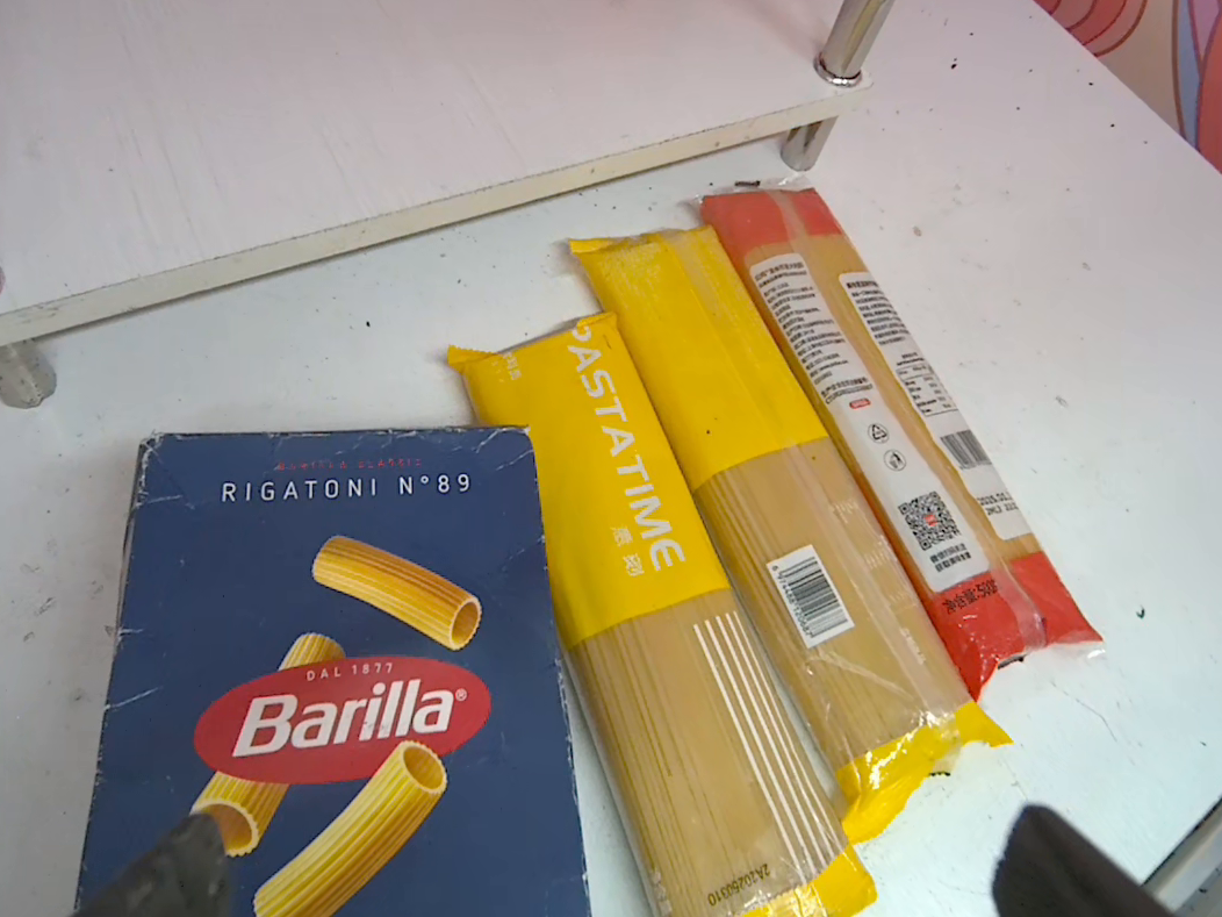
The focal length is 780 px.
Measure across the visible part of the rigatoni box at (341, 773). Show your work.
Physical size: about 13.7 cm
Endpoints: (93, 803), (568, 747)
Size in the image = sqrt((568 - 93)^2 + (803 - 747)^2) = 478 px
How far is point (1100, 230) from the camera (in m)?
0.562
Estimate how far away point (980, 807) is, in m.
0.345
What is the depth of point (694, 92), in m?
0.441
